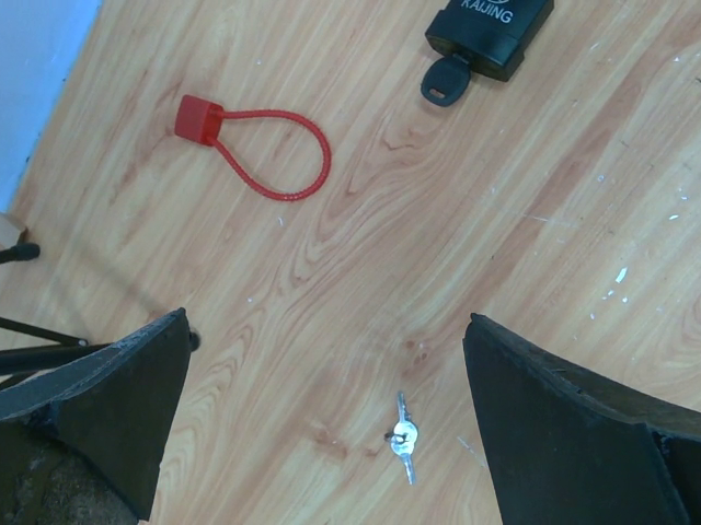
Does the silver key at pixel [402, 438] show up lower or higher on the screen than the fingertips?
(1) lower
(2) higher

1

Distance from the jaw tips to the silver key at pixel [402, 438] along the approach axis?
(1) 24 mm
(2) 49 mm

1

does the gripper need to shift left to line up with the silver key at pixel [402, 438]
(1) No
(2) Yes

1

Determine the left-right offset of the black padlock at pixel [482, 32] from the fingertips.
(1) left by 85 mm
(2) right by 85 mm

2

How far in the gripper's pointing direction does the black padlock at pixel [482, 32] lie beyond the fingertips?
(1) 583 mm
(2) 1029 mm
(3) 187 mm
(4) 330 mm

3

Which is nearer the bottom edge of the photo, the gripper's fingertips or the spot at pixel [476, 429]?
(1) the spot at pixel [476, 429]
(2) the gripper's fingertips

1

